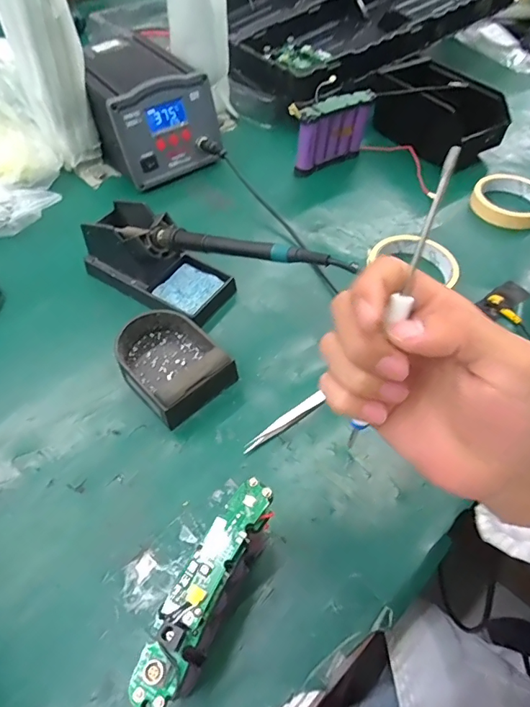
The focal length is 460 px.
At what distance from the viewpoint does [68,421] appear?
0.390m

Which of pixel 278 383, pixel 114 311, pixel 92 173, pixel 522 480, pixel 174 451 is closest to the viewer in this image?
pixel 522 480

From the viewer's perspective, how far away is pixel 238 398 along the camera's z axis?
15.96 inches

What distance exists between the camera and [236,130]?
2.185 feet

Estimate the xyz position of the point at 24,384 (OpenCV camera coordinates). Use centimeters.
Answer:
(-21.8, 2.8, 41.5)

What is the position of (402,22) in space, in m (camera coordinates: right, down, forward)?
(0.210, -0.506, 0.703)

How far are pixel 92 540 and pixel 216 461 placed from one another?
0.105m

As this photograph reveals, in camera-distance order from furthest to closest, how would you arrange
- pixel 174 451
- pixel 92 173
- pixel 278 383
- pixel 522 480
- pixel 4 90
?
pixel 92 173 > pixel 4 90 > pixel 278 383 > pixel 174 451 > pixel 522 480

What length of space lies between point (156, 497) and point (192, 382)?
0.092 m

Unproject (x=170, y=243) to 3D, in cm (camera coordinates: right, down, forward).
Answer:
(-8.5, -9.9, 41.4)

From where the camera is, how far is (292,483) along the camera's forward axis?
0.361 meters

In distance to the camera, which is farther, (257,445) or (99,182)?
(99,182)

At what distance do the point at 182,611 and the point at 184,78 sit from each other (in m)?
0.555

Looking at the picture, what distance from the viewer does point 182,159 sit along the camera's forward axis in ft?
1.913

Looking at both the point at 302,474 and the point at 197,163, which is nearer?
the point at 302,474

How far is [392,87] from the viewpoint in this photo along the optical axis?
62.3cm

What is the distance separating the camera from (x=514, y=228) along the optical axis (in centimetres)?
54.9

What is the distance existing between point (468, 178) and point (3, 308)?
1.949 feet

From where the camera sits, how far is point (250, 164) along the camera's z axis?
0.632 meters

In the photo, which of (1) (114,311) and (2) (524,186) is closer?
(1) (114,311)

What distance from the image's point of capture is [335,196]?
0.586 meters

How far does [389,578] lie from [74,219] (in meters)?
0.494

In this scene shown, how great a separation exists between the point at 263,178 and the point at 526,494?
0.514 meters
